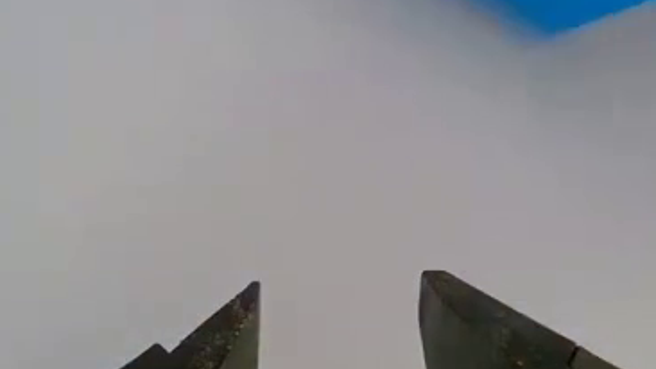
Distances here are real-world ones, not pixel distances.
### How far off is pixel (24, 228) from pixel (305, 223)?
3.8 in

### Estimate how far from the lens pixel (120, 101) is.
8.0 in

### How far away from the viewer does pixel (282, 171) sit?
8.7 in

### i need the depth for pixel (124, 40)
8.3 in

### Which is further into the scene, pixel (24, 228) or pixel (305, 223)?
Pixel (305, 223)

